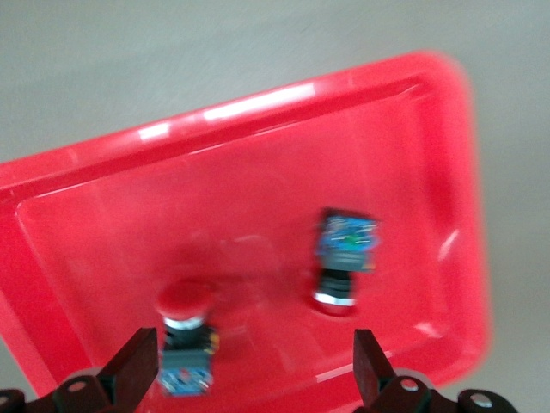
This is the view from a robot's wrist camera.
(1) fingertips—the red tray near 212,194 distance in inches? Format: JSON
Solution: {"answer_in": 4.2}
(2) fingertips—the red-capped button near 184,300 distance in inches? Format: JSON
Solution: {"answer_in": 3.4}
